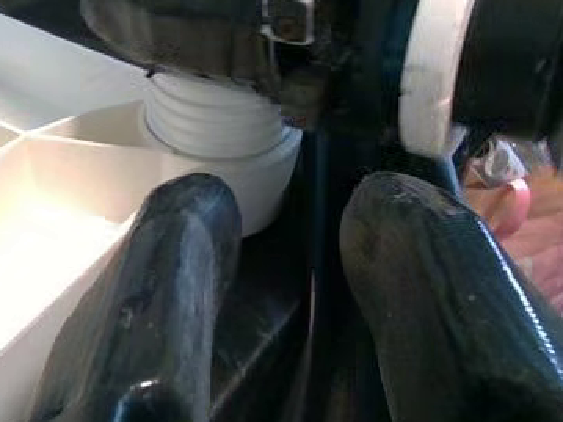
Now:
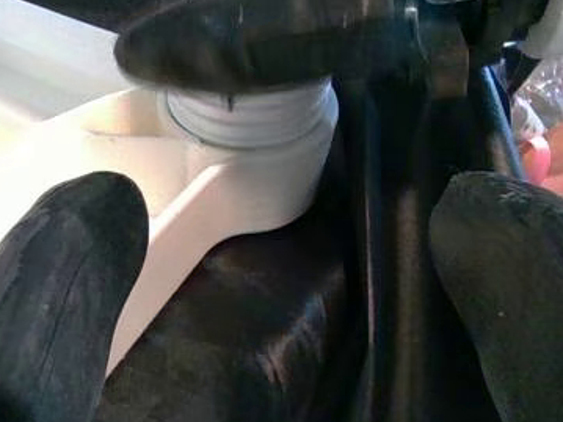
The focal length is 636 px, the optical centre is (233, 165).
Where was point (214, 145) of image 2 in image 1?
[184, 155]
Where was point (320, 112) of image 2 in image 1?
[281, 132]
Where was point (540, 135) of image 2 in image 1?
[520, 178]
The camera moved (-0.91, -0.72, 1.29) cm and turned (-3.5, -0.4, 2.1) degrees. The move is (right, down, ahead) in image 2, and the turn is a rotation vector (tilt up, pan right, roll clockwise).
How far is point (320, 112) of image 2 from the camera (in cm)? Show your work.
In image 1: (281, 132)
Lens distortion: small
With the camera's turn undone = (281, 132) rotated by (3.5, 0.4, -2.1) degrees = (284, 91)
Shift in x = 284 - 320 = -36 px
Pixels from centre = 284 - 233 = 51 px
Depth = (focal length * move right - pixels from centre * move ahead) / shift = (636 * (-0.91) - 51 * 1.29) / (-36) = (-578.76 - 65.79) / (-36) = -644.55 / (-36) = 17.9 cm
